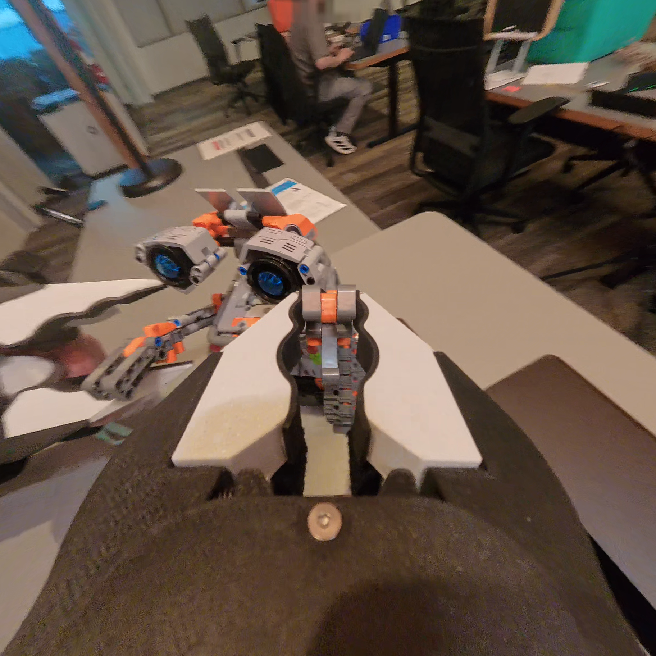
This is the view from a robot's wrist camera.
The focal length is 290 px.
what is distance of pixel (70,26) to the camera 236.9cm
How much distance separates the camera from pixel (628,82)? 109.2cm
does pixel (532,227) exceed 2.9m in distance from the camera No
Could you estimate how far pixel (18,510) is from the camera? 28.9cm
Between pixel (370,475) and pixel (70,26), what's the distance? 403.5cm
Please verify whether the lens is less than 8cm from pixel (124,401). No
